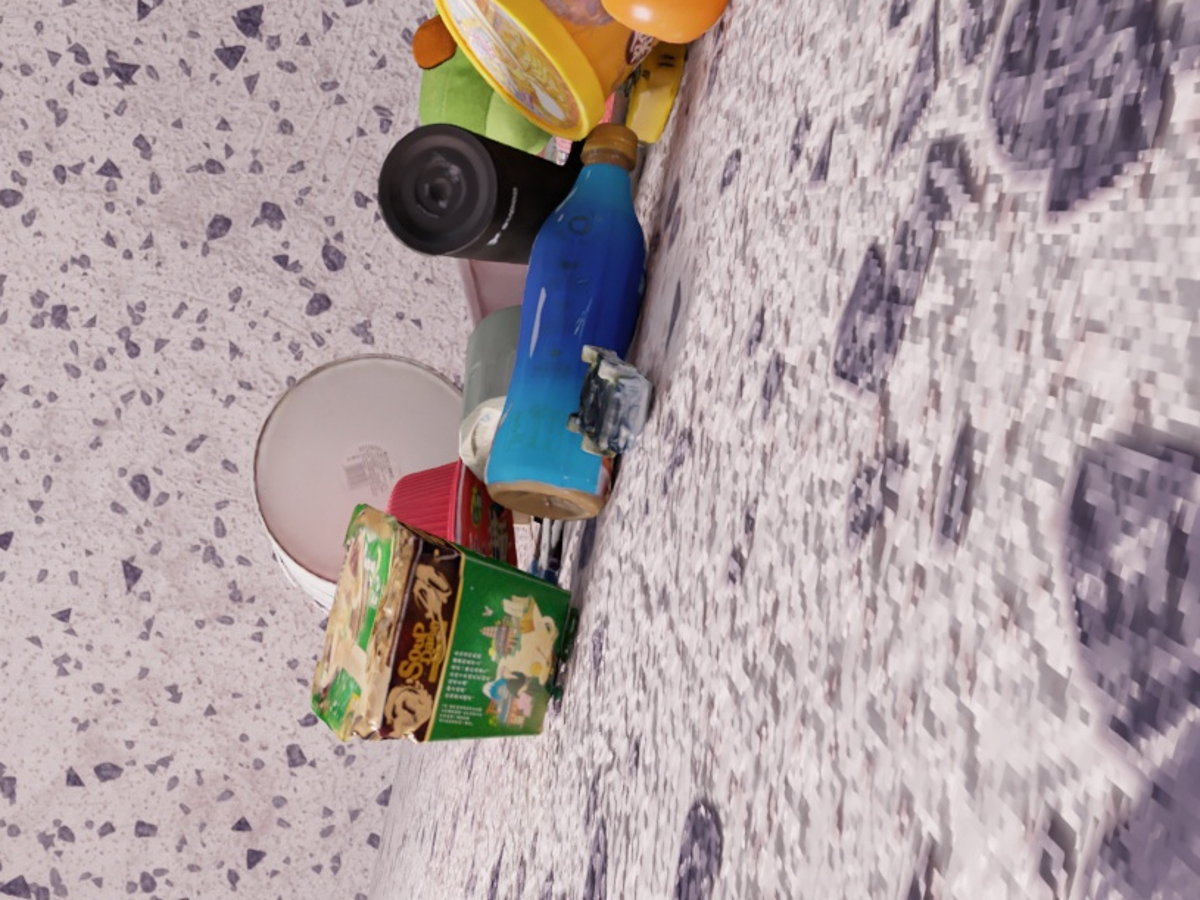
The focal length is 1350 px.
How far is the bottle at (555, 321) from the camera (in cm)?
72.2
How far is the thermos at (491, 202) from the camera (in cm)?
79.7
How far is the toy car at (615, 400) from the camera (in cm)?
62.6
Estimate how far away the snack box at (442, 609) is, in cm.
72.8
